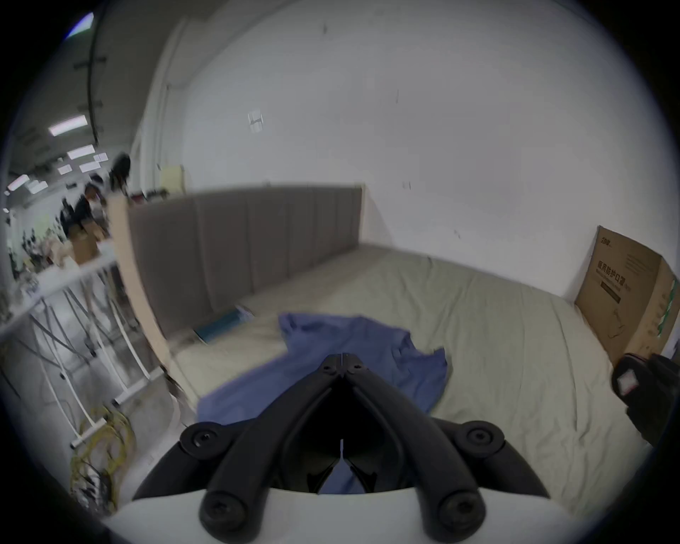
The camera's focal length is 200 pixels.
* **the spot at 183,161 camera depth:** 2218 mm
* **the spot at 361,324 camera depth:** 494 mm
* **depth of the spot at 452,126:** 769 mm
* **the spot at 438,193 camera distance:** 951 mm
